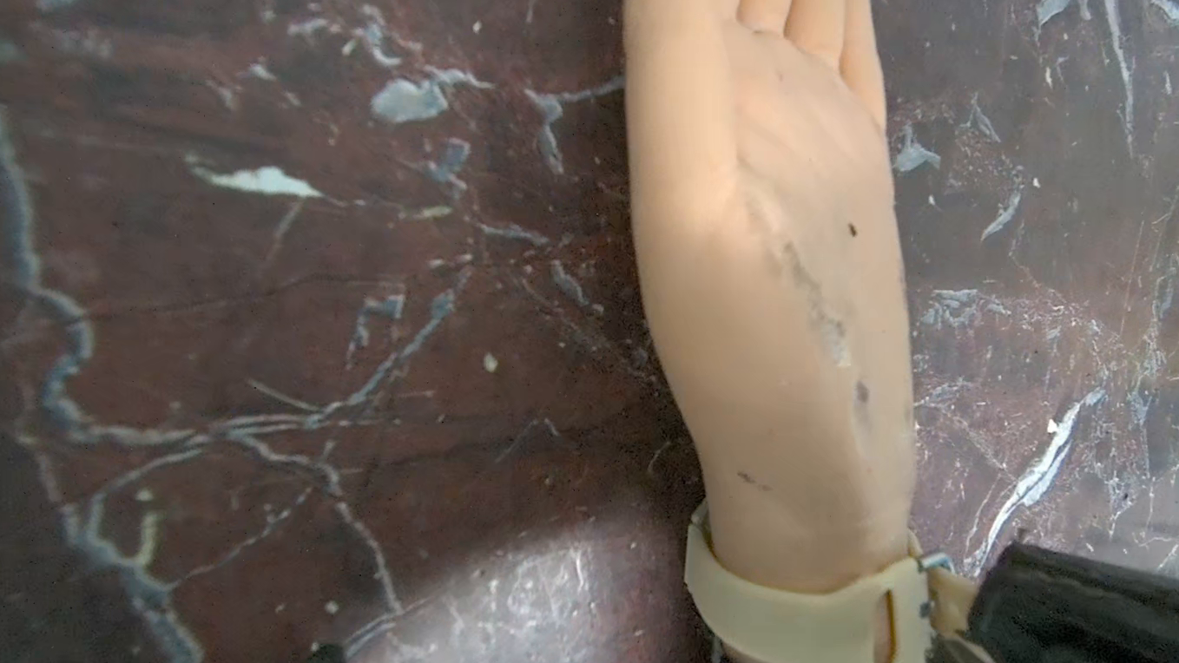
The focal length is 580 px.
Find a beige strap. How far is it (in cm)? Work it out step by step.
Location: (798, 633)
Edge pixels: (687, 585), (928, 620)
Apparent size = √((928 − 687)² + (620 − 585)²) = 244 px
Actual size ≈ 4.8 cm
Depth = focal length × actual size / apparent size = 580 × 4.8 / 244 = 11.4 cm
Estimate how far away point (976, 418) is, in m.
0.223
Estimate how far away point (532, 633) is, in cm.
12.6
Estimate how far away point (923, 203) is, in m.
0.196
